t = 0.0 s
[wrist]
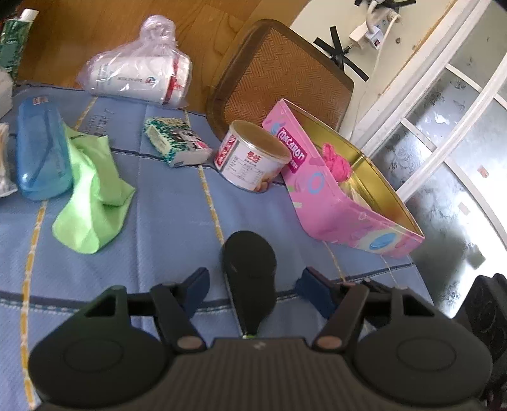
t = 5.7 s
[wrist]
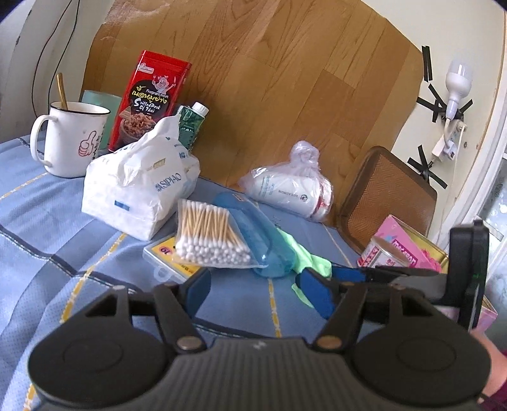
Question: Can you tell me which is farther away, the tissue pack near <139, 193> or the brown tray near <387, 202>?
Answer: the brown tray

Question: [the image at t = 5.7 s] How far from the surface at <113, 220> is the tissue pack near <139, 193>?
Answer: 1.7 inches

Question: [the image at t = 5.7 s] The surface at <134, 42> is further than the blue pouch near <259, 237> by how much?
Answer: 3.5 inches

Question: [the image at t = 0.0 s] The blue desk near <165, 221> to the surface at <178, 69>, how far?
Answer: 9.6 inches

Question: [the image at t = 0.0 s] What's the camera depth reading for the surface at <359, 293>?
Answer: 3.4 inches

